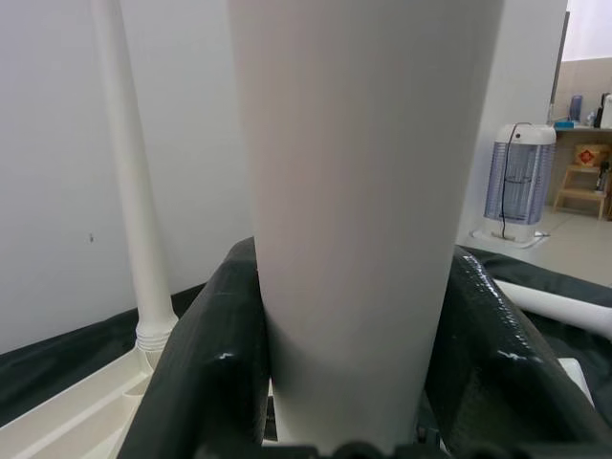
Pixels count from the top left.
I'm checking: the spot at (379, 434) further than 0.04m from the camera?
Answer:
Yes
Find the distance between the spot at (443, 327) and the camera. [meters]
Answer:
0.067m
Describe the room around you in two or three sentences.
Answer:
I am indoors, next to a plain pale wall, with a dark sheet-like covering spread out below me. To the right, the view opens onto a light-coloured floor with a few household items further back.
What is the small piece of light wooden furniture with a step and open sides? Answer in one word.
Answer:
Stool
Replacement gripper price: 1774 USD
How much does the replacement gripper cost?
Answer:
The replacement gripper costs 1774 USD.
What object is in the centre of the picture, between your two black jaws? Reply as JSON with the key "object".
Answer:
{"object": "smooth white cylinder"}
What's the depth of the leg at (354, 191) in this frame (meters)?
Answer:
0.053m
